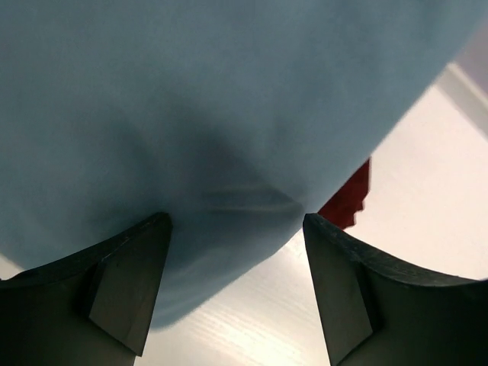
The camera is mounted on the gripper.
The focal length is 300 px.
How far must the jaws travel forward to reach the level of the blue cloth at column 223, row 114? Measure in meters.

About 0.038m.

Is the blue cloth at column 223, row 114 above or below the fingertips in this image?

Above.

